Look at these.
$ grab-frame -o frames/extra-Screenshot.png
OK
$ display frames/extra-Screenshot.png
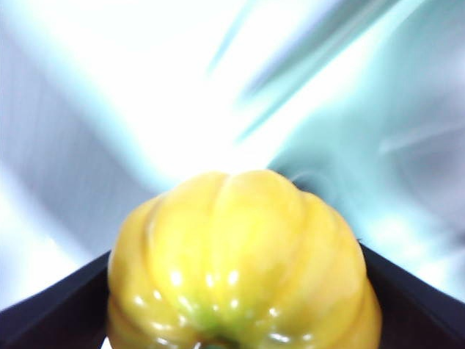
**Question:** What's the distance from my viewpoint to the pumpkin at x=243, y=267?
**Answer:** The depth is 0.079 m.

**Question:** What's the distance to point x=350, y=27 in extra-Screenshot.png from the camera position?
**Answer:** Roughly 0.173 m from the viewpoint.

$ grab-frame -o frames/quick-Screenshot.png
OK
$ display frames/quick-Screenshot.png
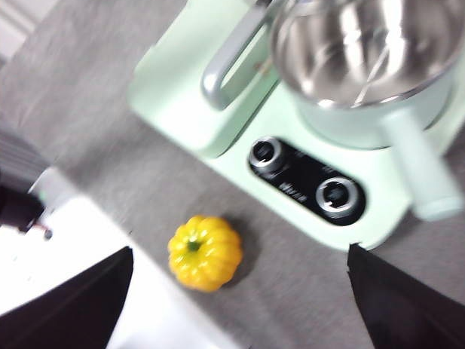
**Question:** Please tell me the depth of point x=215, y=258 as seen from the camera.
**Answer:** Maybe 0.354 m.

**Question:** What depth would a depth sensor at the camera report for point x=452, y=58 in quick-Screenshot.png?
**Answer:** Estimated at 0.238 m.

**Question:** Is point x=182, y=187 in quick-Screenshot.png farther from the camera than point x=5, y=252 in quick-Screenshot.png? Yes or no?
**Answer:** No.

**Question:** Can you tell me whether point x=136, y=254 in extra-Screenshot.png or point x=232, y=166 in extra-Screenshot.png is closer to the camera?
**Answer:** Point x=136, y=254 in extra-Screenshot.png is closest.

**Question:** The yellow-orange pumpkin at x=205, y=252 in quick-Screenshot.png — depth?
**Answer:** It's about 0.358 m away.

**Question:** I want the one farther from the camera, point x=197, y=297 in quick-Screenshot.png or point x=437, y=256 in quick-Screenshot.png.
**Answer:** Point x=197, y=297 in quick-Screenshot.png, it's more distant.

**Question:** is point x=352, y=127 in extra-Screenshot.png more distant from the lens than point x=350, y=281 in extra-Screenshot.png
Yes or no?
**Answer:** Yes.

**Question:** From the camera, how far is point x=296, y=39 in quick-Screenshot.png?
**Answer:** It's 0.317 m away.

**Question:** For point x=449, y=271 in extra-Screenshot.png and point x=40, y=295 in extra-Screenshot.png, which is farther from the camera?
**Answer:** Point x=449, y=271 in extra-Screenshot.png is further away.

